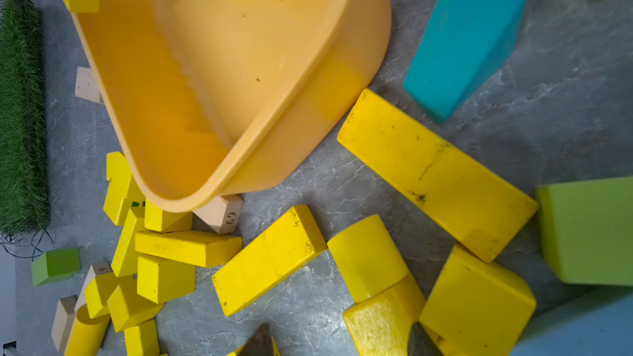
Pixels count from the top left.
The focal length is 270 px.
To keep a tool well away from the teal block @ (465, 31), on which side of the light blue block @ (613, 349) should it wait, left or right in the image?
right
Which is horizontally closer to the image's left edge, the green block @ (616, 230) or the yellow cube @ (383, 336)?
the yellow cube
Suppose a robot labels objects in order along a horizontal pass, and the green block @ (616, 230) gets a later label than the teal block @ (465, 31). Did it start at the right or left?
left
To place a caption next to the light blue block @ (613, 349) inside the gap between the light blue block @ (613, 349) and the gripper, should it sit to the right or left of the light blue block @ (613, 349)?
left
